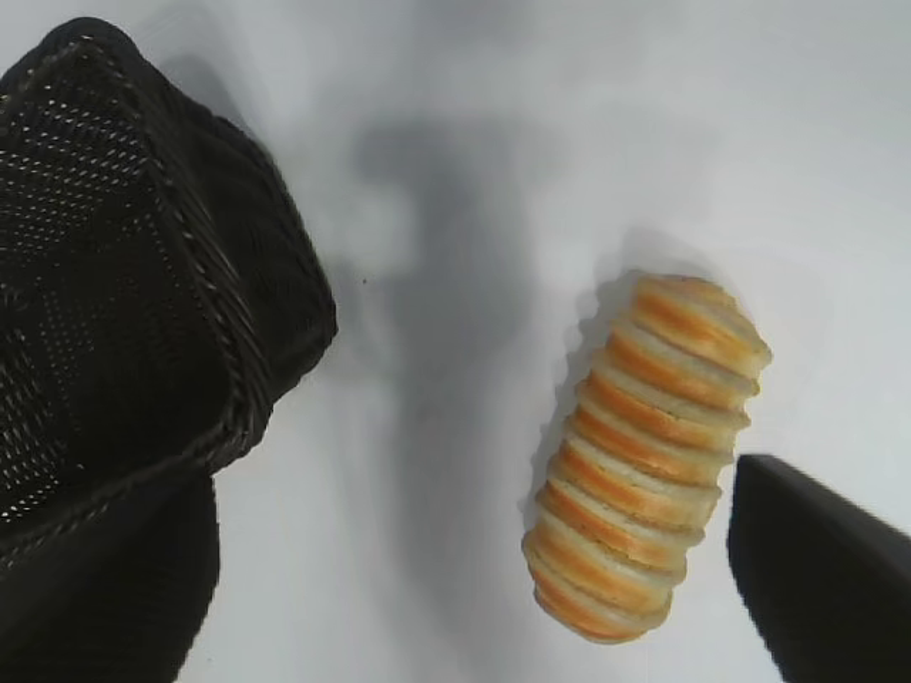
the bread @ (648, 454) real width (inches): 2.4
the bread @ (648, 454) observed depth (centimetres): 25.6
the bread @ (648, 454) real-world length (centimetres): 13.8
